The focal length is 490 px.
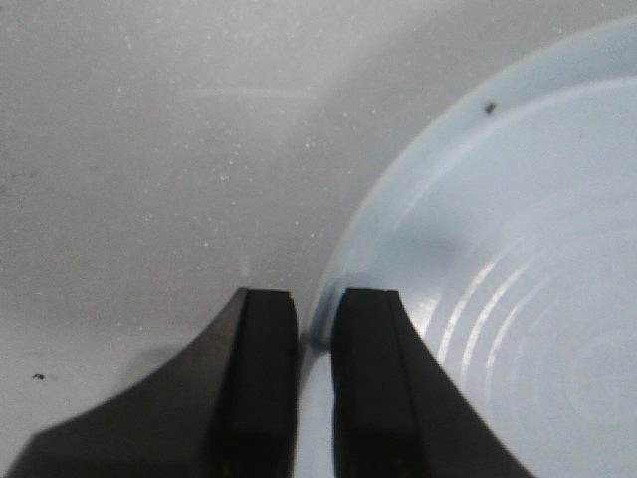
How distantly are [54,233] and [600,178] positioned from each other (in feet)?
0.445

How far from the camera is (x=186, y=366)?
8.1 cm

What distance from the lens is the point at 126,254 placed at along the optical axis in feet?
0.388

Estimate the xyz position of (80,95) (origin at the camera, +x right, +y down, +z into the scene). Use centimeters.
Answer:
(-5.4, -2.7, 11.0)

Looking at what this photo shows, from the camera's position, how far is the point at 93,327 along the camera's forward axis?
0.121 meters

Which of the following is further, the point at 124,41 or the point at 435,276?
the point at 435,276

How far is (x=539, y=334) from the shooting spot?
0.435 feet

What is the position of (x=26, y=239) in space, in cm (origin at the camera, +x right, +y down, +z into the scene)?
(-6.8, 0.5, 11.4)

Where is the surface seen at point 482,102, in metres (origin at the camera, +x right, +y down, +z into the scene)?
(0.040, -0.028, 0.122)

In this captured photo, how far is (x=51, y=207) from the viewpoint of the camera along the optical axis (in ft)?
0.373

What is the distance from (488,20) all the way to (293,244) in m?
0.073

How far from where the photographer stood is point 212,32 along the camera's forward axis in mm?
111

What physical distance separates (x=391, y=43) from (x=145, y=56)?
0.057 m

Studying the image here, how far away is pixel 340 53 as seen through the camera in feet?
0.380

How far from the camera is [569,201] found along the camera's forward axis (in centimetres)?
12.7

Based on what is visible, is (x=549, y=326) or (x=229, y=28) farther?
(x=549, y=326)

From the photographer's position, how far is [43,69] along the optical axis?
0.356 feet

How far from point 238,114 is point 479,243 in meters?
0.070

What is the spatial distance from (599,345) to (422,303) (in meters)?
0.050

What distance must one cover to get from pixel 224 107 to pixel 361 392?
0.231 feet
